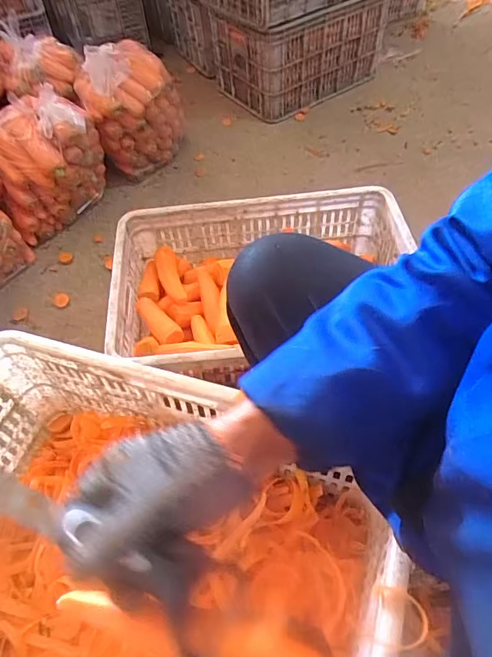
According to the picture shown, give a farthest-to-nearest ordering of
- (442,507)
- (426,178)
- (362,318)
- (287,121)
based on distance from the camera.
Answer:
1. (287,121)
2. (426,178)
3. (362,318)
4. (442,507)

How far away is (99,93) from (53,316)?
632mm

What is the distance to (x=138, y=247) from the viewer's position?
92.3cm

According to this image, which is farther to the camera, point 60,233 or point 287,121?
point 287,121

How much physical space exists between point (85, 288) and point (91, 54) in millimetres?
617

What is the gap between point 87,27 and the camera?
1.893m

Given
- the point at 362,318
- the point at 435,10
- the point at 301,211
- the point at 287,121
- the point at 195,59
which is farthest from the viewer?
the point at 435,10

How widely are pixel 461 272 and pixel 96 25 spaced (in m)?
2.191

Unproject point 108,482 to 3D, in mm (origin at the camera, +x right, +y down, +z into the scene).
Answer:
(-90, 101, 296)

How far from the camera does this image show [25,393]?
29.11 inches

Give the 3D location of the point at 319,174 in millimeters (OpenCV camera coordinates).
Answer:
(225, -471, 1380)

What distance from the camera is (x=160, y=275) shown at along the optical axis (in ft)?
2.889

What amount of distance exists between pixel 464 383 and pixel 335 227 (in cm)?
68.5

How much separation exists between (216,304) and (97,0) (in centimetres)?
179.2

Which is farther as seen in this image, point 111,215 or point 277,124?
point 277,124

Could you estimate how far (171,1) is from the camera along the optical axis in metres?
1.944

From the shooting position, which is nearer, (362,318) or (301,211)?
(362,318)

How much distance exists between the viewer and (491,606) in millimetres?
251

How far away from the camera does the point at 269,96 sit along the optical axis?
61.39 inches

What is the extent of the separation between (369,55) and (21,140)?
1.230m

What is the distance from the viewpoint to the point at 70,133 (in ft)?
3.666

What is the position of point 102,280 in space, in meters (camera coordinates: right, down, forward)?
(-0.374, -0.125, 1.172)

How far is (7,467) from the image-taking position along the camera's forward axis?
2.446ft
